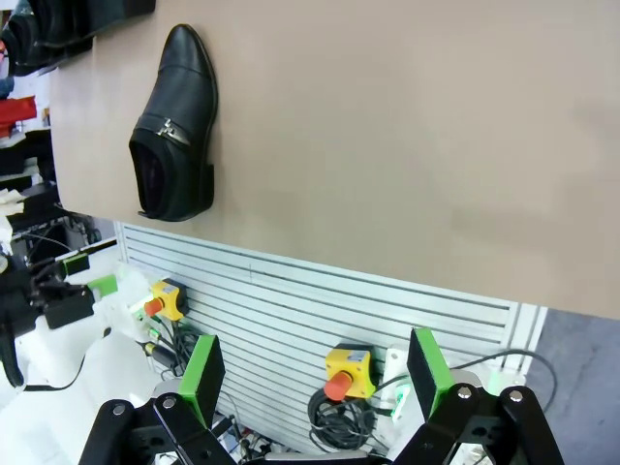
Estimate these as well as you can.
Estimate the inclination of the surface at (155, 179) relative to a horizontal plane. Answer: 7°.
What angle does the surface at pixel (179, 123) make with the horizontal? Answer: 61°.
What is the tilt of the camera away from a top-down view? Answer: 35°.
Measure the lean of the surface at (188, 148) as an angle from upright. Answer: 9°.
